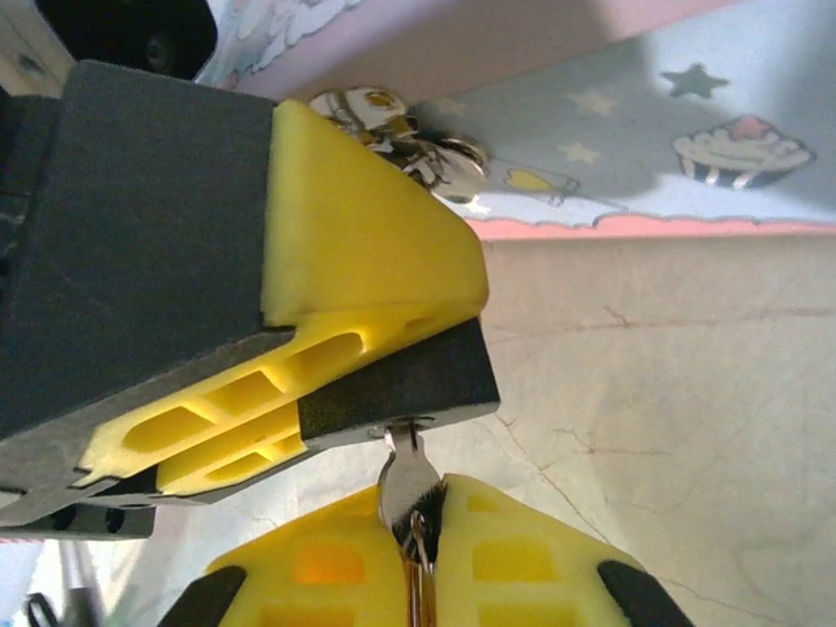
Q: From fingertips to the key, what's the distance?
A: 0.015 metres.
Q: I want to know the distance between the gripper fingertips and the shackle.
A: 0.069 metres.
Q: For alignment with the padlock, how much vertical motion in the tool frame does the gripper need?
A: Up by 0.028 metres.
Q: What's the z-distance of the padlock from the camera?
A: 0.080 metres.
